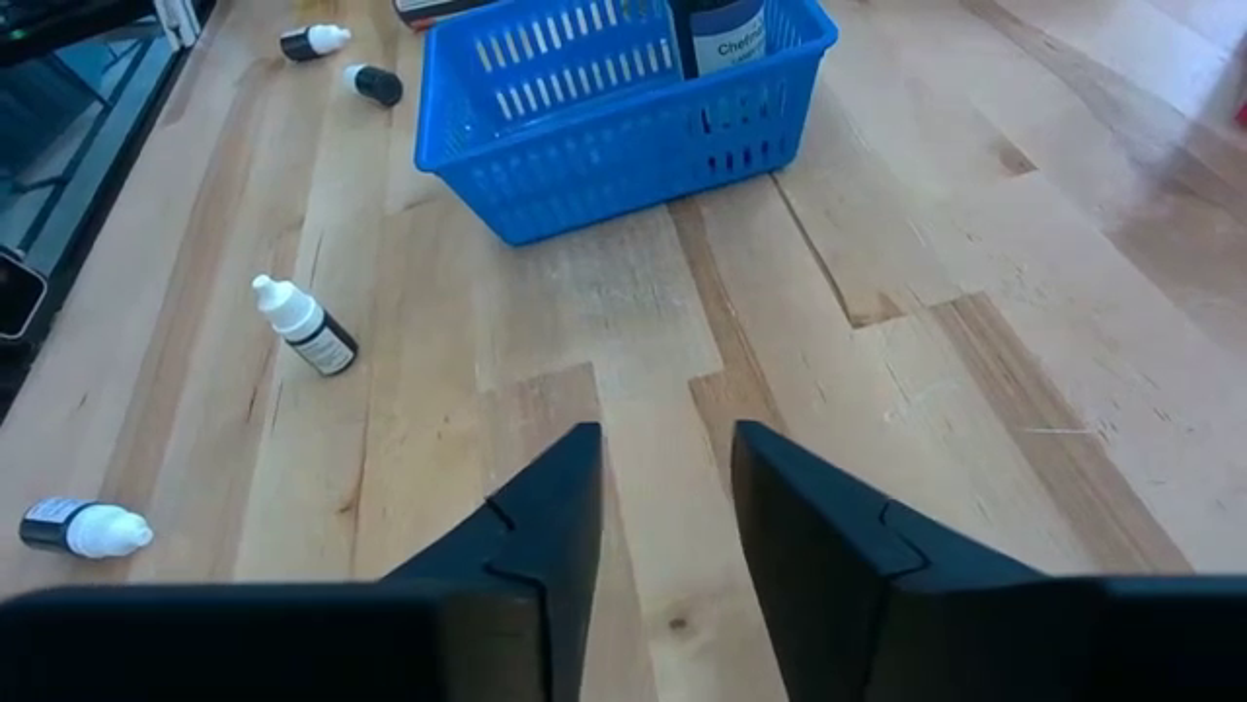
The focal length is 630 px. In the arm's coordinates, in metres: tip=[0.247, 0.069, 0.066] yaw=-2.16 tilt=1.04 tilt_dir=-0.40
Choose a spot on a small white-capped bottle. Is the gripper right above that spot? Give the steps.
Small white-capped bottle: pixel (92, 529)
Where the gripper would land: (748, 590)
Gap right in the picture ≈ -0.218 m
Gap up in the picture ≈ 0.029 m
Picture right, in the arm's axes = (cos(yaw), sin(yaw)) = (cos(-2.16), sin(-2.16)) = (-0.556, -0.831)
Picture up, in the arm's axes = (-sin(yaw), cos(yaw)) = (0.831, -0.556)
Move = gap right × picture right + gap up × picture up = -0.218 × (-0.556, -0.831) + 0.029 × (0.831, -0.556) = (0.145, 0.165) m
New position = tip + move = (0.247, 0.069) + (0.145, 0.165) = (0.392, 0.234) m
Length of the move = √(0.145² + 0.165²) = 0.220 m
Lined up (within 0.02 m)? 0.220 ≥ 0.02, so no
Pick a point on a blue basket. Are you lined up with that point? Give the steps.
Blue basket: pixel (573, 135)
Where the gripper would land: (748, 590)
Gap right in the picture ≈ -0.036 m
Gap up in the picture ≈ 0.143 m
Picture right, in the arm's axes = (cos(yaw), sin(yaw)) = (cos(-2.16), sin(-2.16)) = (-0.556, -0.831)
Picture up, in the arm's axes = (-sin(yaw), cos(yaw)) = (0.831, -0.556)
Move = gap right × picture right + gap up × picture up = -0.036 × (-0.556, -0.831) + 0.143 × (0.831, -0.556) = (0.139, -0.050) m
New position = tip + move = (0.247, 0.069) + (0.139, -0.050) = (0.386, 0.019) m
Length of the move = √(0.139² + (-0.050)²) = 0.148 m
Lined up (within 0.02 m)? 0.148 ≥ 0.02, so no
